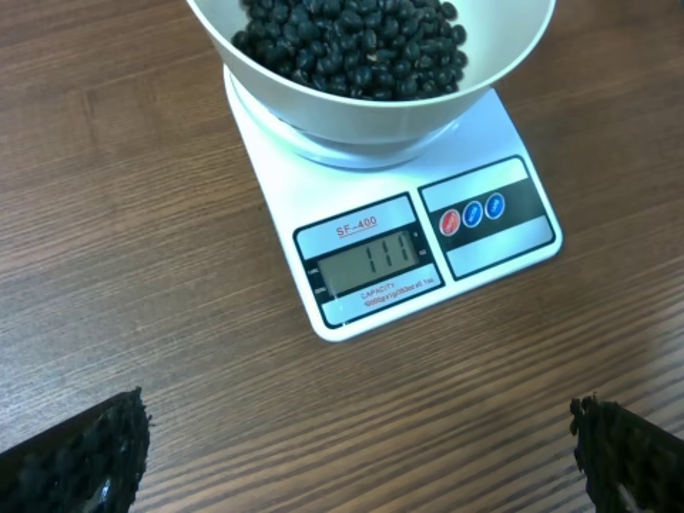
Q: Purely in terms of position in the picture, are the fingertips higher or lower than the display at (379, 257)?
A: The fingertips are lower in the picture.
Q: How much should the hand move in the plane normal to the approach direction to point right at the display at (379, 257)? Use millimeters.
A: Move 4 millimeters to the right and 36 millimeters down.
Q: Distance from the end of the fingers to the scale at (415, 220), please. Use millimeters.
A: I'd put it at 169 millimeters.
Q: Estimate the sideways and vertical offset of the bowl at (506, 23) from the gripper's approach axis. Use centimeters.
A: To line the gripper up with the bowl at (506, 23) in its own frame, it should move 6.8 centimeters to the right and 7.6 centimeters up.
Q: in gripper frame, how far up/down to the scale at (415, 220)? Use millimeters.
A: The up/down offset of the scale at (415, 220) from the tool axis, in the tool frame, is 21 millimeters down.
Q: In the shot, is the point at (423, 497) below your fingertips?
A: Yes.
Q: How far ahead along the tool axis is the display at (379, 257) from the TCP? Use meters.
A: 0.151 meters from the fingertips.
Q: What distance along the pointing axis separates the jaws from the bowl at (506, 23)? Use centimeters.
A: 19.1 centimeters.
